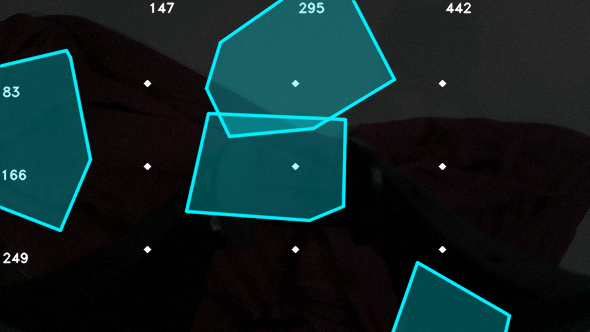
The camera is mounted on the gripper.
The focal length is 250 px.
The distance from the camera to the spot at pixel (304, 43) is 16.2 cm.
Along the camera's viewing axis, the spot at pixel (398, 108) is 15.9 cm out.
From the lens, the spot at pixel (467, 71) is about 15.1 cm away.
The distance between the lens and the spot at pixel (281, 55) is 16.4 cm.
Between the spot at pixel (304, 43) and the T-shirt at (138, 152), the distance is 12.5 cm.
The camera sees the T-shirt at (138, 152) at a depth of 15.6 cm.
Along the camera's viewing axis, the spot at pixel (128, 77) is 16.2 cm out.
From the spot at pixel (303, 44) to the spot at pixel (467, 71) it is 10.1 cm.
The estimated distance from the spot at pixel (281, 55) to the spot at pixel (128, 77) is 10.0 cm.
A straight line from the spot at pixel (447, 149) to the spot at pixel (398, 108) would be 3.8 cm long.
